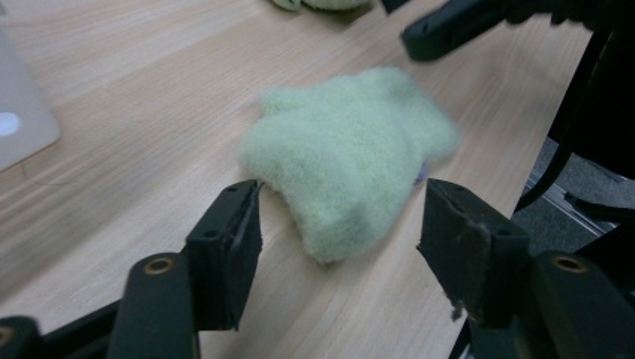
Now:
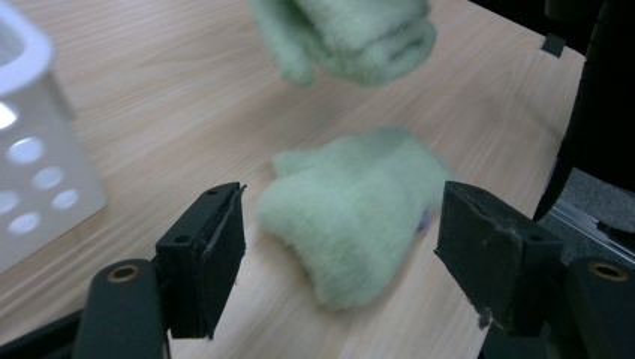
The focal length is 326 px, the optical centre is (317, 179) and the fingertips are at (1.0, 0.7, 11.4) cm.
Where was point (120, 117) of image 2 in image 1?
[76, 38]
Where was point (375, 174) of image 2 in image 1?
[373, 118]
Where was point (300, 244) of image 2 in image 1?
[289, 189]
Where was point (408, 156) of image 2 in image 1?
[408, 102]
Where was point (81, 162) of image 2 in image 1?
[26, 87]
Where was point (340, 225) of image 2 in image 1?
[334, 169]
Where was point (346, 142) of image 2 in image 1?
[342, 83]
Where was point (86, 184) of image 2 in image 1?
[33, 113]
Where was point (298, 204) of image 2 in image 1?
[288, 144]
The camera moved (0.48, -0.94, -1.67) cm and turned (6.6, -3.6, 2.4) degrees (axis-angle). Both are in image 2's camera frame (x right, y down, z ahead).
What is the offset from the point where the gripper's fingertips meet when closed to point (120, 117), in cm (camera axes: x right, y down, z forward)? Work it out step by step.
In image 1: (76, 38)
Lens distortion: small
Without the rotation = (76, 38) rotated by (-6.6, 3.6, -2.4) degrees = (110, 94)
Disparity in y = 94 - 117 = -23 px
Pixels from centre = 94 - 179 = -85 px
Depth = (focal length * move down - pixels from centre * move ahead) / disparity = (326 * (-0.94) - (-85) * (-1.67)) / (-23) = (-306.44 - 141.95) / (-23) = -448.39 / (-23) = 19.5 cm
Right of the camera = (x - centre x) * depth / focal length = (120 - 317) * 19.5 / 326 = -11.8 cm
Down from the camera = (y - centre y) * depth / focal length = (117 - 179) * 19.5 / 326 = -3.7 cm
Offset = (right, down, depth) - fingertips = (-11.8, -3.7, 19.5) - (1.0, 0.7, 11.4) = (-12.8, -4.4, 8.1) cm
Between the fingers? no
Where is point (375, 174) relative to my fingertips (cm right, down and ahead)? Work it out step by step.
In image 1: (373, 118)
Lens distortion: small
Without the rotation = (373, 118) rotated by (-6.6, 3.6, -2.4) degrees = (392, 153)
Disparity in y = 153 - 174 = -21 px
Pixels from centre = 153 - 179 = -26 px
Depth = (focal length * move down - pixels from centre * move ahead) / disparity = (326 * (-0.94) - (-26) * (-1.67)) / (-21) = (-306.44 - 43.42) / (-21) = -349.86 / (-21) = 16.7 cm
Right of the camera = (x - centre x) * depth / focal length = (375 - 317) * 16.7 / 326 = 3.0 cm
Down from the camera = (y - centre y) * depth / focal length = (174 - 179) * 16.7 / 326 = -0.3 cm
Offset = (right, down, depth) - fingertips = (3.0, -0.3, 16.7) - (1.0, 0.7, 11.4) = (2.0, -1.0, 5.3) cm
Between the fingers? no
